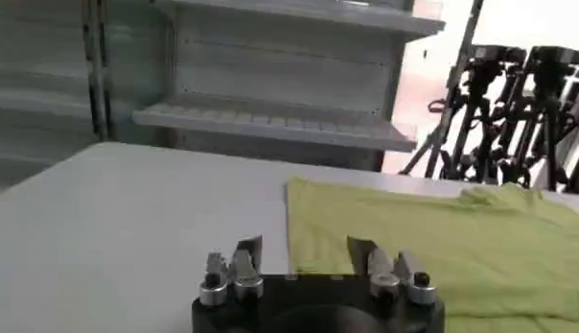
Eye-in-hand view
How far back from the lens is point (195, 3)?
The depth is 884 mm.
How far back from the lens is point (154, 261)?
The depth is 271 mm.
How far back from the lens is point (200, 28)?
The depth is 1216 mm.
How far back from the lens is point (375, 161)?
The depth is 1389 mm.
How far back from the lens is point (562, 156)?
The depth is 1378 mm.
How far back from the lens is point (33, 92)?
The depth is 1032 mm.
